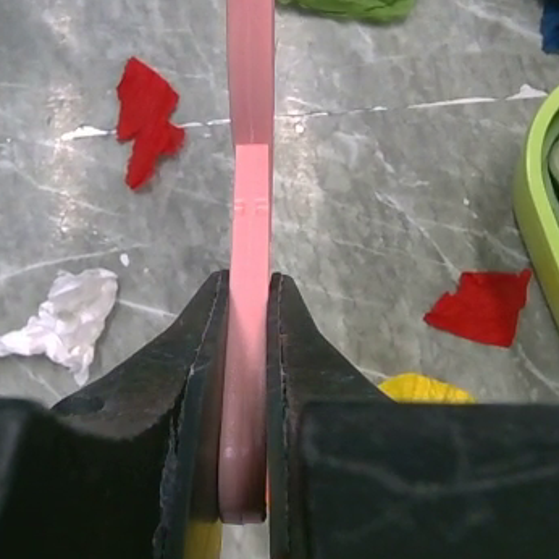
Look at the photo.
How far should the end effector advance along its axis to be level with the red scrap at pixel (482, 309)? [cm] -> Approximately 13.6 centimeters.
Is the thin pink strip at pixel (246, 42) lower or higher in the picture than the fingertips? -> The thin pink strip at pixel (246, 42) is higher in the picture.
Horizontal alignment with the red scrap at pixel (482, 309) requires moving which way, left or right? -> Hmm, right.
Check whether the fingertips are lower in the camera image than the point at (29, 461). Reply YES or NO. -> NO.
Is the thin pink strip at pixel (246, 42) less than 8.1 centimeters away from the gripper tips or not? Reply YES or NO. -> YES.
